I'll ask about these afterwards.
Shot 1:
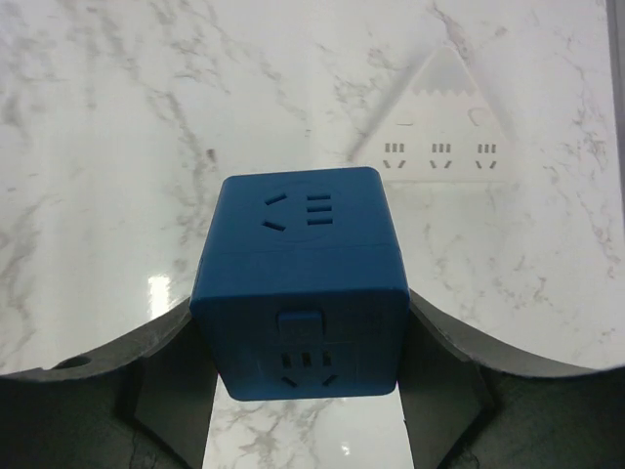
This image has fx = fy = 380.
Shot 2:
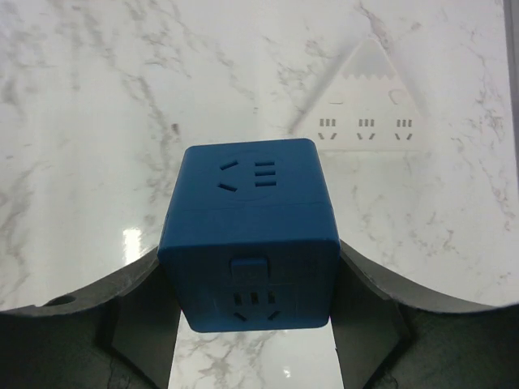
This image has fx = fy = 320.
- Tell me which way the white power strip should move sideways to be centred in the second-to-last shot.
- Left.
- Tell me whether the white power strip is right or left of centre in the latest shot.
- Right.
